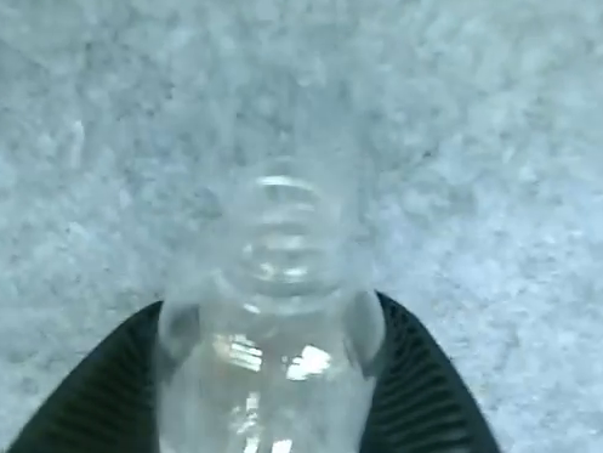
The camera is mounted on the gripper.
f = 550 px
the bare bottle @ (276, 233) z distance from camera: 116 millimetres
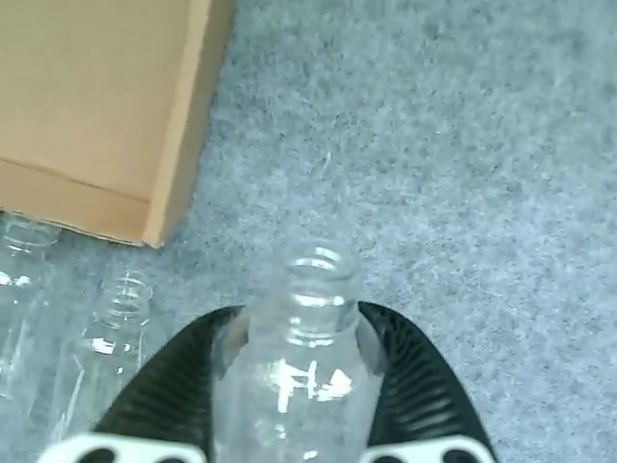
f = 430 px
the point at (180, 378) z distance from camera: 91 millimetres
